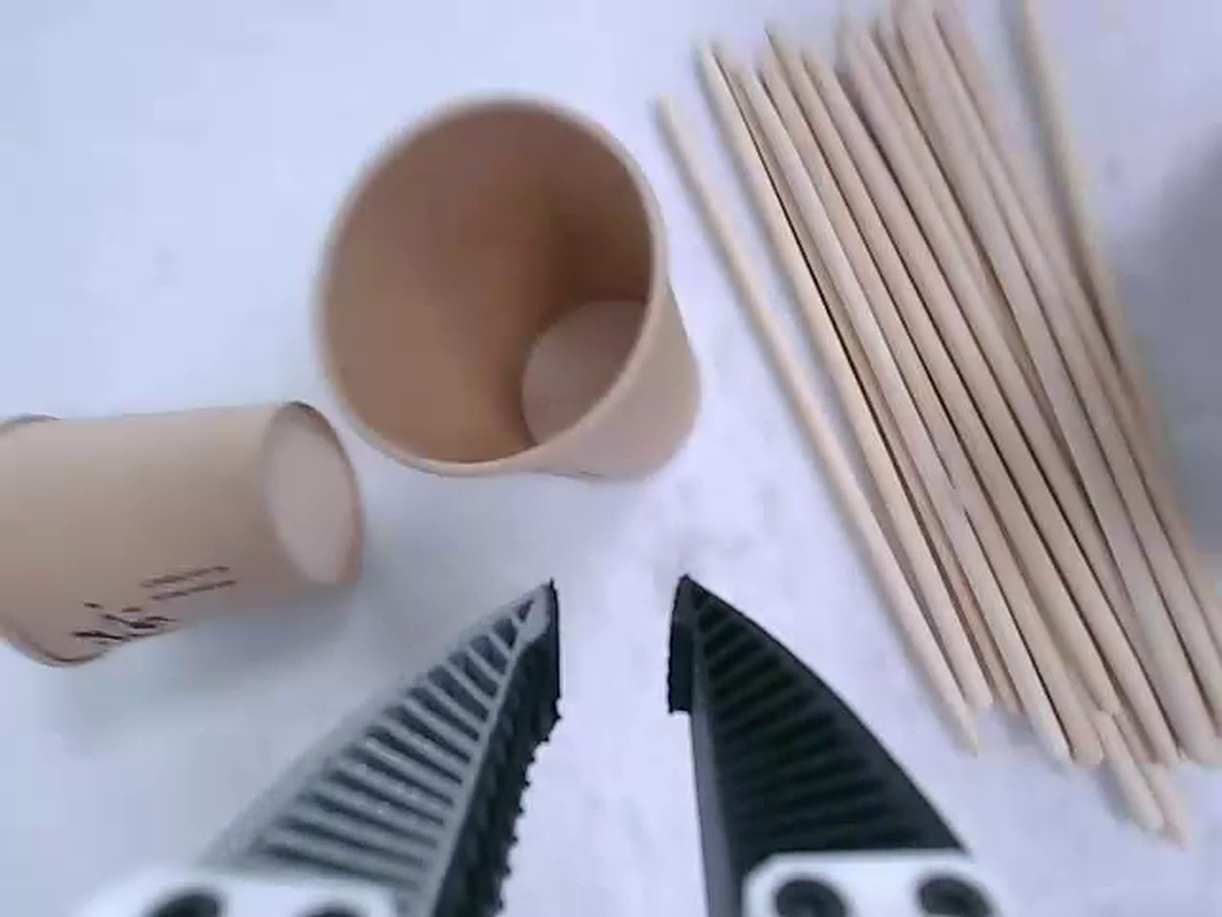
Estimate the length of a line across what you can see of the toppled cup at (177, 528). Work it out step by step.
Actual span: about 6.3 cm
Opposite edges: (169, 414), (184, 623)
Span in the image = sqrt((184 - 169)^2 + (623 - 414)^2) = 210 px
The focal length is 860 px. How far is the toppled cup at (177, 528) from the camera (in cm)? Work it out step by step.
Depth = focal length * actual span / span in the image = 860 * 6.3 / 210 = 25.8 cm
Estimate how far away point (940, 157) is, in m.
0.238
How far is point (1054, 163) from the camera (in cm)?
22.8
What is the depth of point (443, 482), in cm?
27.8
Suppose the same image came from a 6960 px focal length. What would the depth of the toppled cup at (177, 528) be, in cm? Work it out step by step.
Depth = focal length * actual span / span in the image = 6960 * 6.3 / 210 = 208.8 cm
